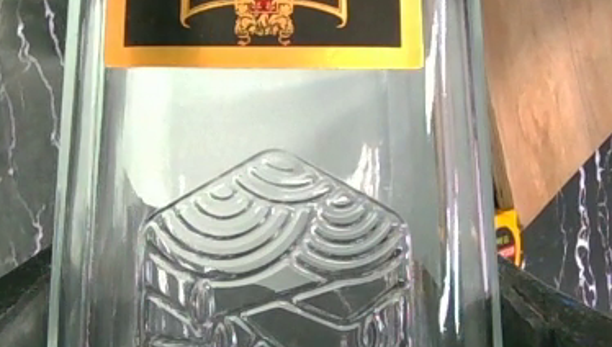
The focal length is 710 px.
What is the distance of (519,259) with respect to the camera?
0.49 m

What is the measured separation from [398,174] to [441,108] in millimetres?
12

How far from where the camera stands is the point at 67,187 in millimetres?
102

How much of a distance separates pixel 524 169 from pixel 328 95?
43.6 centimetres

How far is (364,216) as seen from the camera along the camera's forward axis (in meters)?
0.10

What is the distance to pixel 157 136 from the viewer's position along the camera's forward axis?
100mm

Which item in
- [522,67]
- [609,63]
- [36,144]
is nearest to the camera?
[36,144]

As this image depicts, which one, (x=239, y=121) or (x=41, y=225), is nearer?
(x=239, y=121)

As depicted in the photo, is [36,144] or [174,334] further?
[36,144]

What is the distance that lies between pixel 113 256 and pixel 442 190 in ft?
0.16

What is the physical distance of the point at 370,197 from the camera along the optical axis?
101 millimetres

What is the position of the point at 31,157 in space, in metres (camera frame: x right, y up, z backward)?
(-0.104, 0.006, -0.264)

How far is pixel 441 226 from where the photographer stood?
102 mm

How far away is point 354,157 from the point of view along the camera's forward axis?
0.333 feet

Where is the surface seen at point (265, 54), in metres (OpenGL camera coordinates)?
(-0.006, 0.017, -0.102)

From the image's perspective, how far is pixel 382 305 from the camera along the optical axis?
0.10 metres

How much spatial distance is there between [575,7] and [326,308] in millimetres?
517

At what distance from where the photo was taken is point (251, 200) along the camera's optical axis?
100mm

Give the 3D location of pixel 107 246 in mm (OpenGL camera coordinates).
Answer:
(-28, -10, -99)

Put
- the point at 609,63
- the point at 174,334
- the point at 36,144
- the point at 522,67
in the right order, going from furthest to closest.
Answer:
the point at 609,63
the point at 522,67
the point at 36,144
the point at 174,334

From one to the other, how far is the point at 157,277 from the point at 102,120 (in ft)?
0.08

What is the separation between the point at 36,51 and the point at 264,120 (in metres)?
0.19

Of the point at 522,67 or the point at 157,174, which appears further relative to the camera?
the point at 522,67
